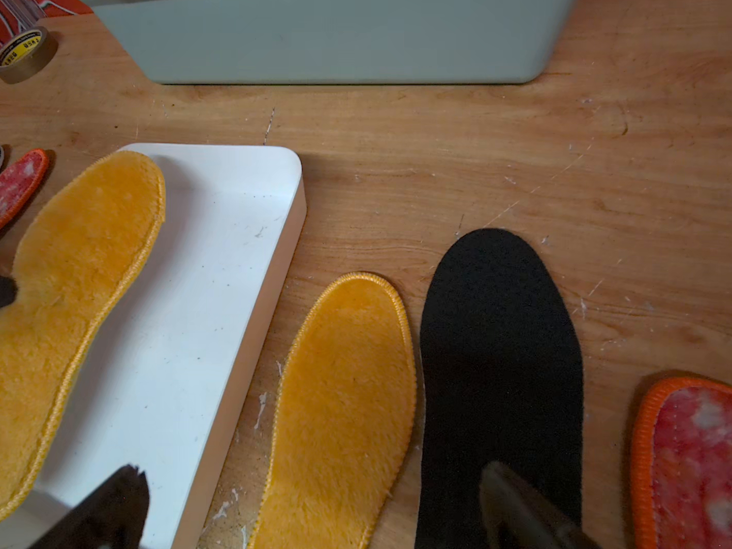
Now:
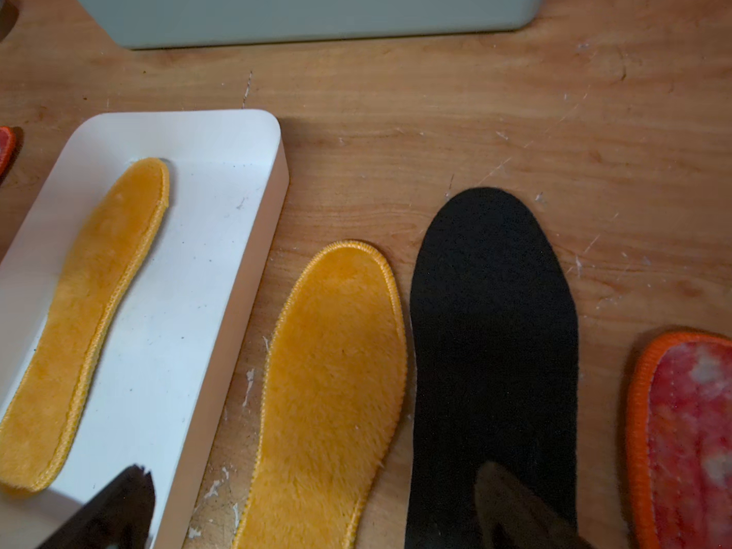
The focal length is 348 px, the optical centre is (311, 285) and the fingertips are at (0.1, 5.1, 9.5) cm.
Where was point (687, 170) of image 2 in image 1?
[687, 221]
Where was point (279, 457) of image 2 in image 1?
[288, 481]
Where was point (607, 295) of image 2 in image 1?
[611, 338]
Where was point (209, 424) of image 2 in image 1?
[222, 445]
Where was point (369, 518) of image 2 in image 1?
[376, 548]
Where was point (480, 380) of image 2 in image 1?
[488, 414]
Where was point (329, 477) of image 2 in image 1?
[337, 503]
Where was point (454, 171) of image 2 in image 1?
[463, 211]
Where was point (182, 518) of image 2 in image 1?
[191, 538]
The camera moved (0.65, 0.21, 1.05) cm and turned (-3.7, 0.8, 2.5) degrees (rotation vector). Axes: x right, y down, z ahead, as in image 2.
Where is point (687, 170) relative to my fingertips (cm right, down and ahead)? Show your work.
In image 1: (687, 221)
Lens distortion: small, but non-square pixels can throw off triangulation
Depth by eye ≈ 19.6 cm
Right of the camera ≈ 21.3 cm
Down from the camera ≈ -6.1 cm
Offset = (right, down, depth) − fingertips = (21.3, -6.1, 19.6) − (0.1, 5.1, 9.5) = (21.2, -11.2, 10.1) cm
Between the fingers? no
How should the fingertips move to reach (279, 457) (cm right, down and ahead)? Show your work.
In image 1: (288, 481)
Lens distortion: small
Without the rotation = (288, 481) rotated by (3.7, -0.8, -2.5) degrees = (292, 453)
Parallax in x = 292 − 279 = 13 px
Pixels from centre = 292 − 311 = -19 px
Depth = (focal length × move right − pixels from centre × move ahead) ÷ parallax = (348 × 0.65 − (-19) × 1.05) ÷ 13 = (226.2 − (-19.95)) ÷ 13 = 246.15 ÷ 13 = 18.9 cm
Right of the camera ≈ -1.7 cm
Down from the camera ≈ 8.8 cm
Offset = (right, down, depth) − fingertips = (-1.7, 8.8, 18.9) − (0.1, 5.1, 9.5) = (-1.8, 3.7, 9.4) cm
Between the fingers? no
